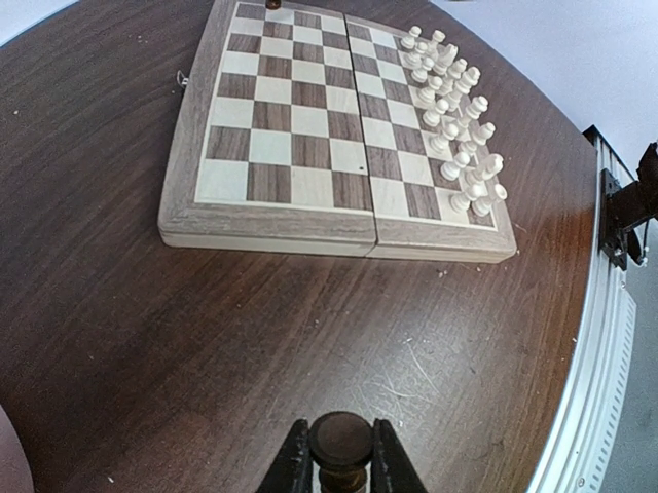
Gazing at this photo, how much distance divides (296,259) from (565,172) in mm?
420

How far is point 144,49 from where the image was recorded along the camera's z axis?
259 mm

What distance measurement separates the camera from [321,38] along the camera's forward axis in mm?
300

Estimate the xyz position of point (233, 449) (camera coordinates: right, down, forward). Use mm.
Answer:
(-63, 116, 181)

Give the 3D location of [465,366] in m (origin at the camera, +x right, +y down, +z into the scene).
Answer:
(0.100, 0.086, 0.252)

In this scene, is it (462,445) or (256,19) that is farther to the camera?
(256,19)

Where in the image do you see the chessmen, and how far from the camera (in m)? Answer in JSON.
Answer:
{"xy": [452, 123], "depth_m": 0.295}

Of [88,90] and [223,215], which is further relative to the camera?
[88,90]

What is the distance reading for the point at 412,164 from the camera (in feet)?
0.89

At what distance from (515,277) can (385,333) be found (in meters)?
0.15

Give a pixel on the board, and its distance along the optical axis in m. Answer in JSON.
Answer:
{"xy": [268, 217], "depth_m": 0.215}

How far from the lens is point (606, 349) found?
32.0cm

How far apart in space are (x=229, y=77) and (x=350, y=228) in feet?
0.52

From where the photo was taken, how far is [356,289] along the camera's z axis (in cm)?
24.5

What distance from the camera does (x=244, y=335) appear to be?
20.9 centimetres

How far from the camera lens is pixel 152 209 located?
0.708 ft

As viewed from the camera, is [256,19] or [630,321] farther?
[630,321]

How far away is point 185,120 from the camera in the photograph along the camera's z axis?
0.22m

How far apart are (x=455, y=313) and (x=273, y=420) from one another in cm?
16.2
